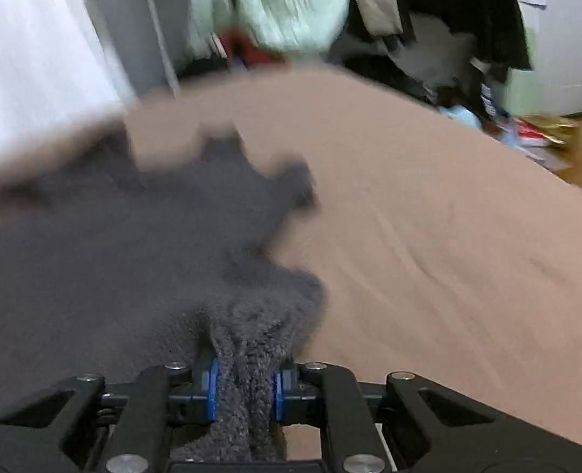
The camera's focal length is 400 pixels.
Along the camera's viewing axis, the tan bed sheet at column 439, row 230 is 0.27m out.
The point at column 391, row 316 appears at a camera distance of 0.22m.
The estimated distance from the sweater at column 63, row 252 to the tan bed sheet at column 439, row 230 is 0.30m.
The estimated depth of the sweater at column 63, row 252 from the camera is 0.30m.
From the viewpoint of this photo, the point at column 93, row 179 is 0.38m away.
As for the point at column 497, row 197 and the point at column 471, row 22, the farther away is the point at column 471, row 22.
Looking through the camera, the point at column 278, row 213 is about 0.30m away.
